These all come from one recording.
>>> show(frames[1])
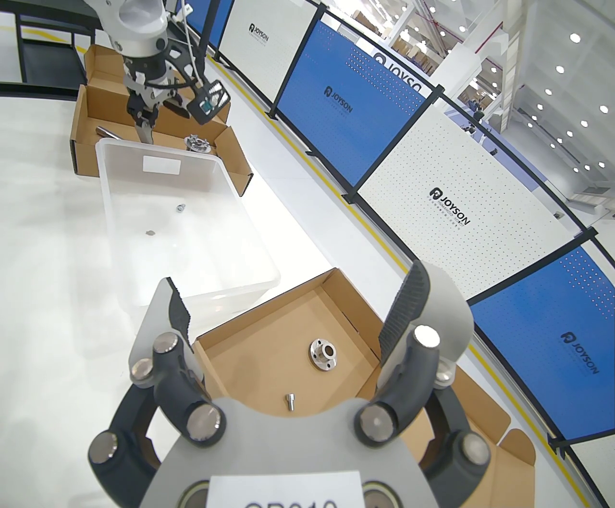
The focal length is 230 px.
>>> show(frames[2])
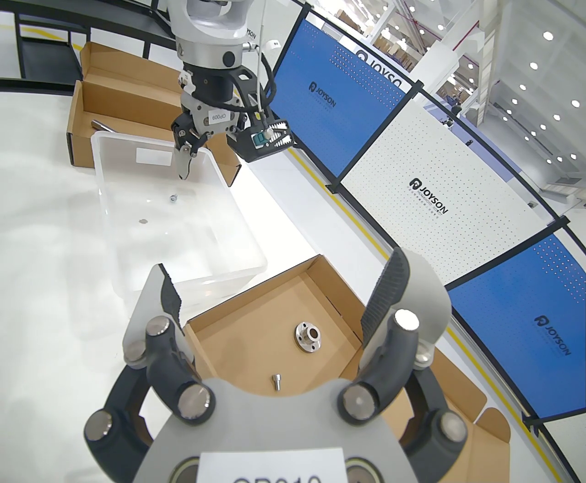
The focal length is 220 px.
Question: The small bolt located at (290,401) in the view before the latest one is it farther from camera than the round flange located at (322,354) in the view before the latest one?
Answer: No.

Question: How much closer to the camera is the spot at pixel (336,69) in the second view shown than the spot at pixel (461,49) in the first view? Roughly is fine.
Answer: 1.4m.

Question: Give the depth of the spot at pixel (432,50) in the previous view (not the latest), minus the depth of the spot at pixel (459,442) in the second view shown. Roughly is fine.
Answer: 3.0m.

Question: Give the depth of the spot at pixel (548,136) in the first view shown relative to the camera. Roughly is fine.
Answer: 3.6m.

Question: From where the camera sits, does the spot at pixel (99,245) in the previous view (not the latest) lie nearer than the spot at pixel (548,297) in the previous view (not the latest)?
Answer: Yes.

